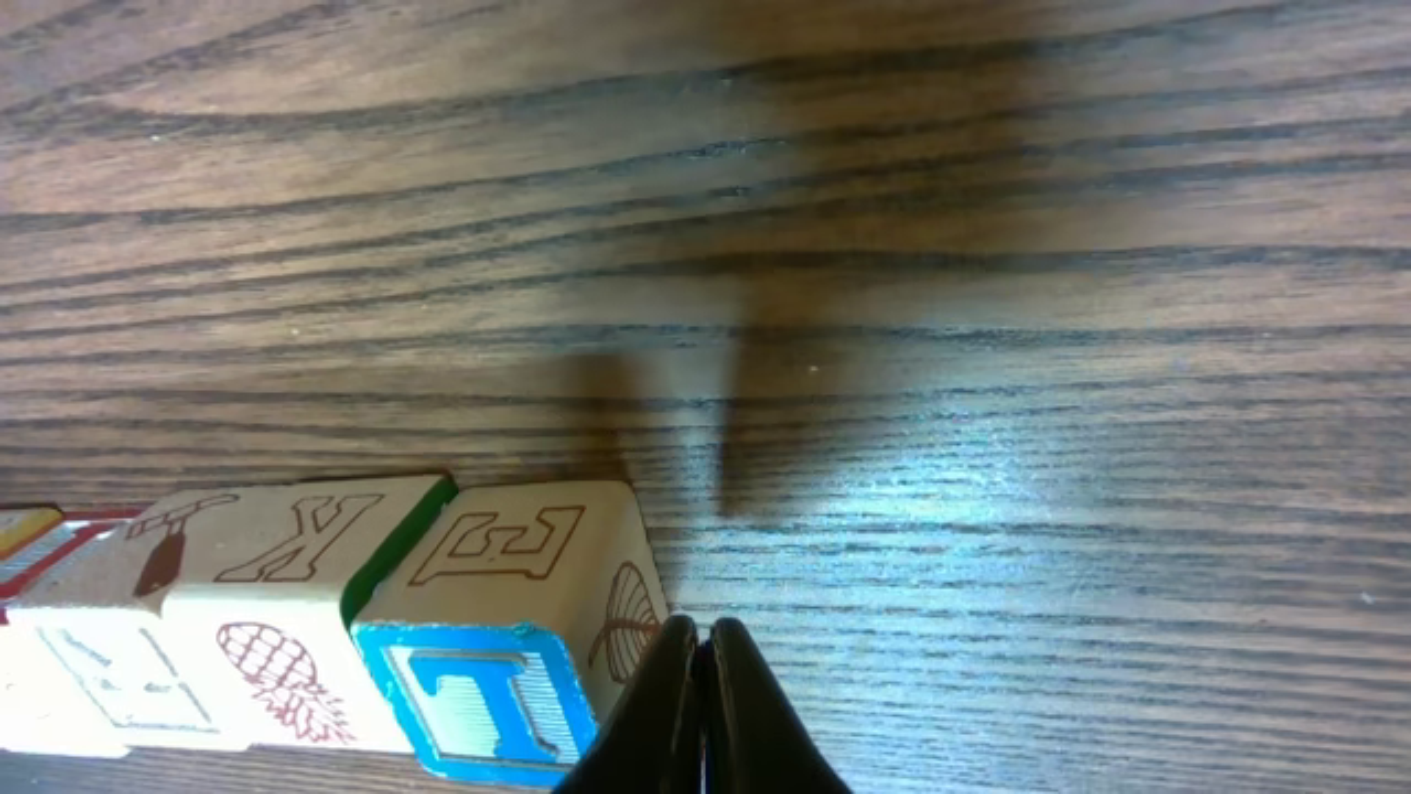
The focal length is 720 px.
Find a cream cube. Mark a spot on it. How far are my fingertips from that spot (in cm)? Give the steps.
Where the fingertips would meet: pixel (697, 656), depth: about 9.5 cm
Cream cube: pixel (512, 618), depth: about 8.6 cm
Forward = object depth - fingertip depth = 8.6 - 9.5 = -0.9 cm
Right of the fingertips: about -2.2 cm
Down from the fingertips: about -0.8 cm
Distance = sqrt(forward^2 + right^2 + down^2) = sqrt((-0.9)^2 + (-2.2)^2 + (-0.8)^2) = 2.5 cm
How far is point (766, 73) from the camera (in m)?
0.078
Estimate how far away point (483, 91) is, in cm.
8.5
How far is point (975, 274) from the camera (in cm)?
8.4
